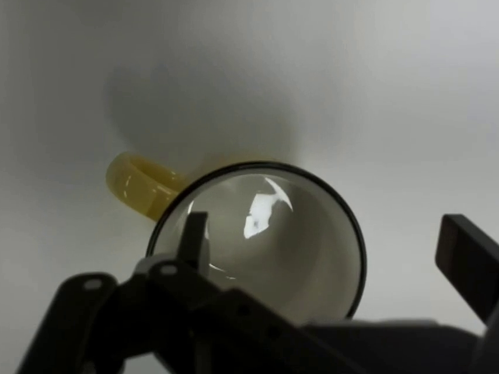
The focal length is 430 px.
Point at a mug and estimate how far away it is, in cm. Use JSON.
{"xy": [286, 237], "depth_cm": 25.2}
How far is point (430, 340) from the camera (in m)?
0.091
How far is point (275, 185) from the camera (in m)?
0.250
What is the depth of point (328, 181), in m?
0.261
